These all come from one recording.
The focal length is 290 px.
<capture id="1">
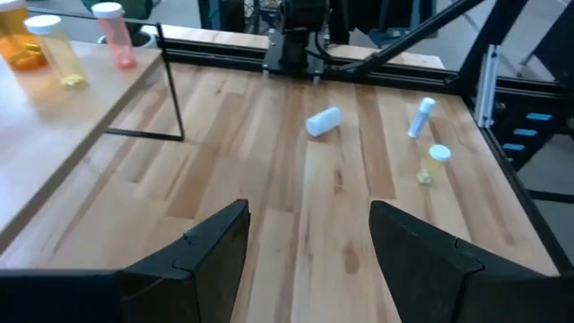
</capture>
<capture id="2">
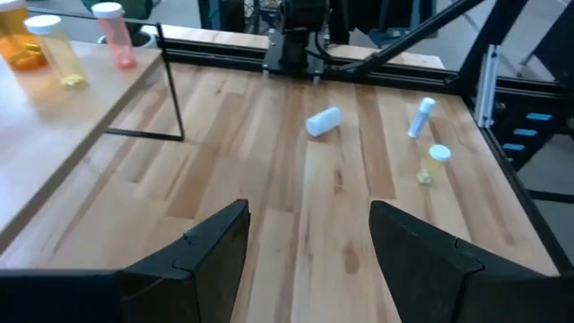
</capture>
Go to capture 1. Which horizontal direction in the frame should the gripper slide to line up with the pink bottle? left
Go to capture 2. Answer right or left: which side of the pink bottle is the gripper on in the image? right
